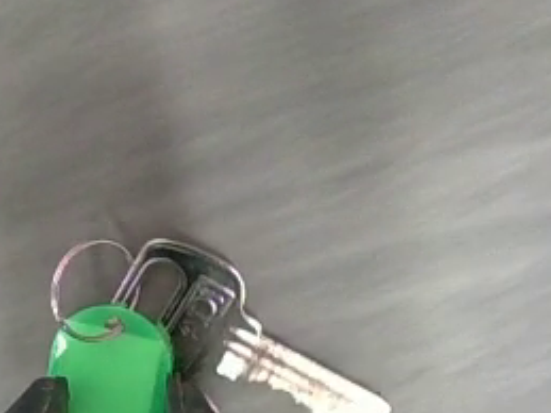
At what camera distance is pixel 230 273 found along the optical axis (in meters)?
0.14

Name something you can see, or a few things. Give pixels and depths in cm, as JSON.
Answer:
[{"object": "silver key", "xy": [298, 373], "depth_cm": 14.9}]

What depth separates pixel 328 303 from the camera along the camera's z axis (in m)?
0.15

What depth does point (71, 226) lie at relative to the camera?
14.1 cm

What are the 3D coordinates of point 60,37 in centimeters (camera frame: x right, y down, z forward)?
(-3.5, -2.8, 13.6)

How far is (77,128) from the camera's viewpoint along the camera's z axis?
0.14 metres

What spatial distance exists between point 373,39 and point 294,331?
1.97 inches

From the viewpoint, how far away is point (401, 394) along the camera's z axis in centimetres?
15.2

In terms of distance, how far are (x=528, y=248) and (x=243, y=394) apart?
0.05 metres

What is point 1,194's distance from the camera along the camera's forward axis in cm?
13.9

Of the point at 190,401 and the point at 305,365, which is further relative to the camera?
the point at 305,365

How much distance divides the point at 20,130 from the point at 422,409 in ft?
0.28

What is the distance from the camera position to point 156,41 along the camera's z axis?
138 mm

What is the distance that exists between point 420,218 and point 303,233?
0.02 m

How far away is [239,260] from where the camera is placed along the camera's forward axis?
145mm

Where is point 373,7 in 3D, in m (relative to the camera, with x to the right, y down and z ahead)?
(0.015, -0.031, 0.141)
